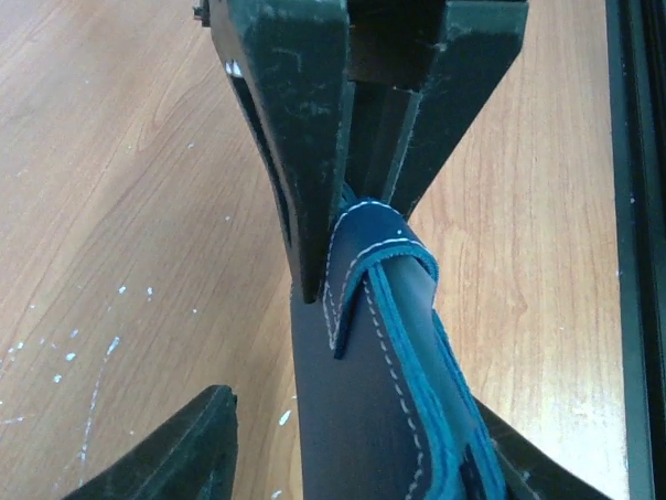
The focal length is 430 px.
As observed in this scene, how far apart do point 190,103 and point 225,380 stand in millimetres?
222

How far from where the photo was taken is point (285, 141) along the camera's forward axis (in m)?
0.083

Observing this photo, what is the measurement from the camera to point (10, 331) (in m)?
0.245

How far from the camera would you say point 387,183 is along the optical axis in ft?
0.328

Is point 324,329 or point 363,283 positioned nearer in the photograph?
point 363,283

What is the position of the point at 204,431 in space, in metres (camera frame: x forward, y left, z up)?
(0.070, 0.021, -0.030)

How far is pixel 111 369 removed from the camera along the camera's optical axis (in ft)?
0.748

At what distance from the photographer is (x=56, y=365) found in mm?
232

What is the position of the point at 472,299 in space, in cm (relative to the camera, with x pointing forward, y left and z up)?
(23.0, -7.4, -2.6)

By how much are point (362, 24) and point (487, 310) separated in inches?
6.47

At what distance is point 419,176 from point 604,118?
256 millimetres

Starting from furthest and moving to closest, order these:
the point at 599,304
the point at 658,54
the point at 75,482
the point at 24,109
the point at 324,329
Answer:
the point at 24,109 > the point at 658,54 > the point at 599,304 > the point at 75,482 > the point at 324,329

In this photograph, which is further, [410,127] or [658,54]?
[658,54]

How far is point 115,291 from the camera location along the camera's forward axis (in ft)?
0.830

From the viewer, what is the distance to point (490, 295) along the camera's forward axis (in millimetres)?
230

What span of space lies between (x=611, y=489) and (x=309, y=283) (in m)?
0.167

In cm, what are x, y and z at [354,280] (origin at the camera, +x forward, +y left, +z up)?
(9.1, -0.5, -0.7)

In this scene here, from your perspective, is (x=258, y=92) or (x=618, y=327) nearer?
(x=258, y=92)

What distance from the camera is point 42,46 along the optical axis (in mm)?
399

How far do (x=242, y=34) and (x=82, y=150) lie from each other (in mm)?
308

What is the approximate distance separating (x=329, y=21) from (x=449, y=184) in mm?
214

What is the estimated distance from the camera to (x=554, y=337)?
0.707 feet

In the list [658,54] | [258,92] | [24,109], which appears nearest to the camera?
[258,92]
